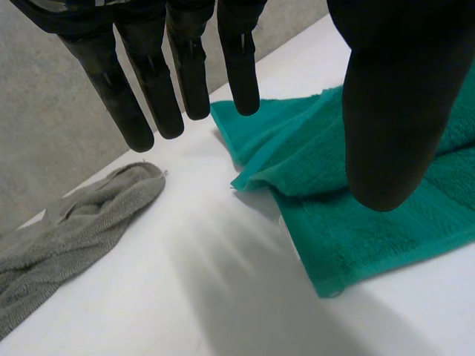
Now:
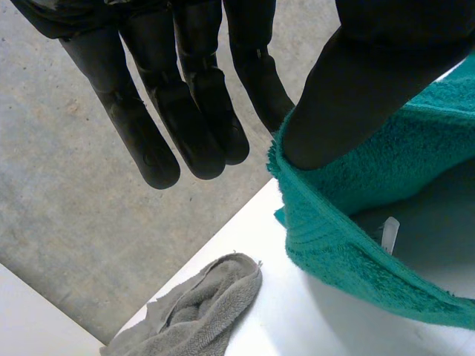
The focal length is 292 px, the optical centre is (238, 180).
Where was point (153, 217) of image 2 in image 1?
[61, 121]
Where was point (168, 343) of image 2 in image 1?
[65, 230]
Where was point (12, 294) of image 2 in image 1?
out of view
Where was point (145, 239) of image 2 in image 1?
[51, 142]
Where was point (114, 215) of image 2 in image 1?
[13, 110]
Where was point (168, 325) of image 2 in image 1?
[66, 218]
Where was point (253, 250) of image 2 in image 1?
[162, 163]
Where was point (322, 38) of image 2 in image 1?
out of view
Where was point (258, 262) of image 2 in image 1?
[164, 171]
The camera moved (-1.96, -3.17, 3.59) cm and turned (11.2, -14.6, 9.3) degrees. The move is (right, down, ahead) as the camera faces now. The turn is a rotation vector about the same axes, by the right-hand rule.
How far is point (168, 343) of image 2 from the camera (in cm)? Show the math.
Same point in image 1: (65, 230)
Lens distortion: small
Corrected for the turn = (65, 230) rotated by (-11.2, 14.6, -9.3) degrees = (161, 304)
Disparity in y = 304 − 343 = -39 px
Pixels from centre = 304 − 180 = 124 px
Depth = (focal length × move down − pixels from centre × move ahead) / disparity = (292 × (-3.17) − 124 × 3.59) / (-39) = (-925.64 − 445.16) / (-39) = -1370.8 / (-39) = 35.1 cm
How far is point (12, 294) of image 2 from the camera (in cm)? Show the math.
Same point in image 1: out of view, so can't triangulate
Depth by eye ≈ 54.5 cm
